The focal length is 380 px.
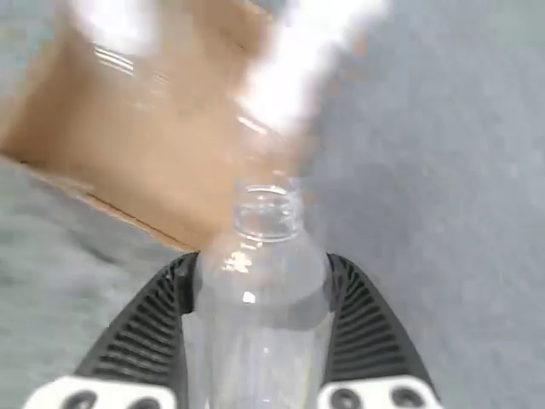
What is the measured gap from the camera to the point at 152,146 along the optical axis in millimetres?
277

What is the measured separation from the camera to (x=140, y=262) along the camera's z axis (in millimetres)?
267

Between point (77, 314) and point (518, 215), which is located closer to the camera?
point (77, 314)

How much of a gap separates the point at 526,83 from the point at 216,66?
0.284m

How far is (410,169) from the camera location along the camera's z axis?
0.317m

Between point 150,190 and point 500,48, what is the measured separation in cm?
33.3

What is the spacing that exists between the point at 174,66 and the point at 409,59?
0.194 meters

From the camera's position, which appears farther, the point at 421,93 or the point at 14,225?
the point at 421,93

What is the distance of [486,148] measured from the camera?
13.18 inches

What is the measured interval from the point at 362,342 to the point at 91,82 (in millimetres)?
263

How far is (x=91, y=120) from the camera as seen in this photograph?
27.1 cm

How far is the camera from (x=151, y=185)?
275 millimetres

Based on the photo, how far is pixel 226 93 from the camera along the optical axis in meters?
0.286

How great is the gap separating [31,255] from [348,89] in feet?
0.852

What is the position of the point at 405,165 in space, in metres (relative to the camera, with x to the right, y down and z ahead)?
(0.104, -0.033, 0.316)

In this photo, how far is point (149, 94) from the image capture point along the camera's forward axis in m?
0.278

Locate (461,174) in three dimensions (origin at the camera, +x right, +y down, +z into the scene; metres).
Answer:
(0.154, -0.026, 0.327)

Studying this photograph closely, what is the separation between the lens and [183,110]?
282mm

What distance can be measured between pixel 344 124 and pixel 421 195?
8.7 centimetres

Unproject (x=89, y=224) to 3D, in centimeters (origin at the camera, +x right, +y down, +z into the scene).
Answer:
(-12.9, 1.3, 26.2)
